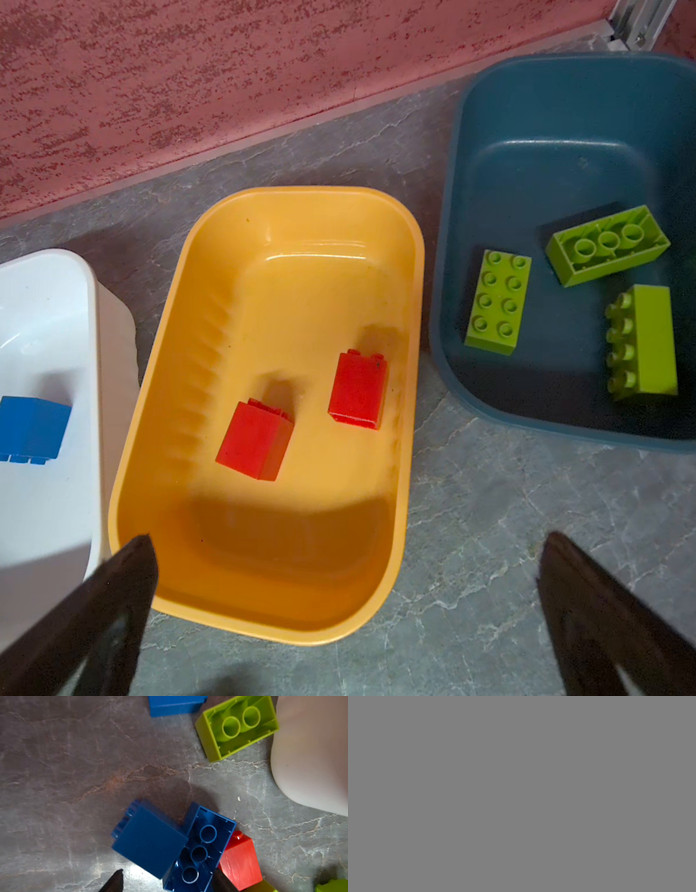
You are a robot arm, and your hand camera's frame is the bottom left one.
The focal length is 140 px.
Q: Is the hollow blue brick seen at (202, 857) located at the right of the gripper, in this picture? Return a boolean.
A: True
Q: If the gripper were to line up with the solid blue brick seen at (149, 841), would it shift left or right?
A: Left for the solid blue brick seen at (149, 841).
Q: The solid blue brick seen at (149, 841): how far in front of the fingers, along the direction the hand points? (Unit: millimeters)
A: I'd say 5 millimeters.
